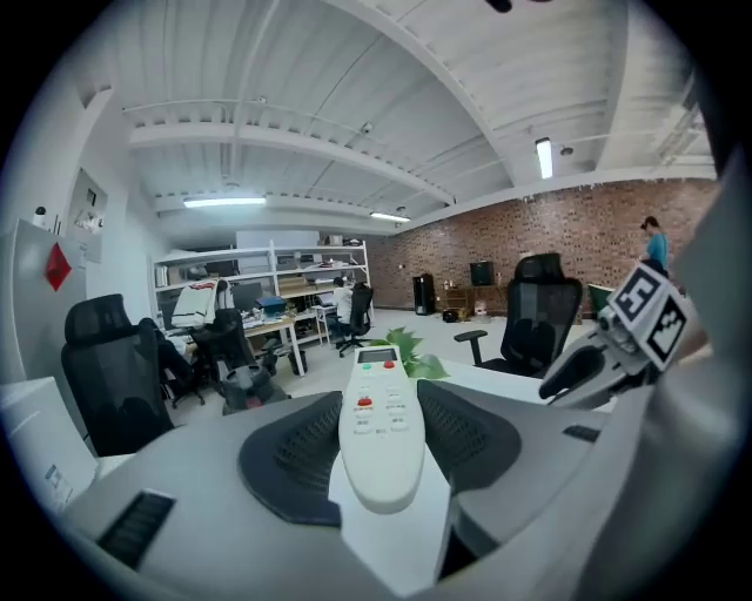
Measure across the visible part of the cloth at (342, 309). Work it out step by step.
Actual size ≈ 52.1 cm
Edges: (342, 288), (342, 322)
Size in pixels = 322 - 288 = 34 px
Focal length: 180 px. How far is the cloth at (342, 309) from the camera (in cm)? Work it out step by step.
Depth = focal length * actual size / size in pixels = 180 * 52.1 / 34 = 275.8 cm
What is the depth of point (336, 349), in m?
2.88
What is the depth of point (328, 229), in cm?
406.7
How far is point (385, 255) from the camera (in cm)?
584.4
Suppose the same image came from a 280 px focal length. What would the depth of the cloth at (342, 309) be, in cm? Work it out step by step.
Depth = focal length * actual size / size in pixels = 280 * 52.1 / 34 = 429.1 cm
